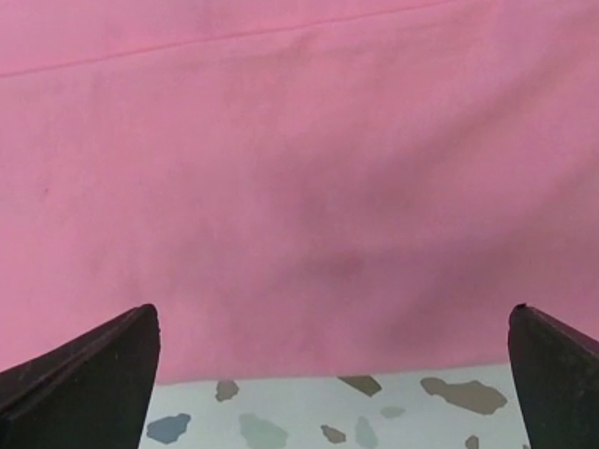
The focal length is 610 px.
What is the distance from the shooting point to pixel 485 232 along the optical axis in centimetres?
20.2

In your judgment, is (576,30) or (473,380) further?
(473,380)

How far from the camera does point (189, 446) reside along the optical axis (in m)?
0.237

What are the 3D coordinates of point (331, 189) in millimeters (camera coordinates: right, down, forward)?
(11, -12, 208)

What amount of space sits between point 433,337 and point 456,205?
1.89 inches

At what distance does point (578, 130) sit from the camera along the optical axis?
0.191 meters

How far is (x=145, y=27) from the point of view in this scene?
8.12 inches

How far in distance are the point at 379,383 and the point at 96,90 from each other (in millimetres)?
143

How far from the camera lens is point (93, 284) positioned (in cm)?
22.8

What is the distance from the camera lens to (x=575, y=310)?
0.203 metres

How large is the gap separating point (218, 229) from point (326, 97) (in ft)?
0.194

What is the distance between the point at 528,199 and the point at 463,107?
38 millimetres

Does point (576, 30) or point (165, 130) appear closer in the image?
point (576, 30)

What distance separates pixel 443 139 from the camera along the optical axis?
198 mm

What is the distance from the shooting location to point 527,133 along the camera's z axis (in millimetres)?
194

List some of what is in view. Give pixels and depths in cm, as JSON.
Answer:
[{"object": "pink hem", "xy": [341, 179], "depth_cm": 20.6}]

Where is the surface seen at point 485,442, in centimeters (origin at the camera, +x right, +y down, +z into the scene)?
(6.9, 8.1, 21.8)

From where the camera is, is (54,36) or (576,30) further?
(54,36)
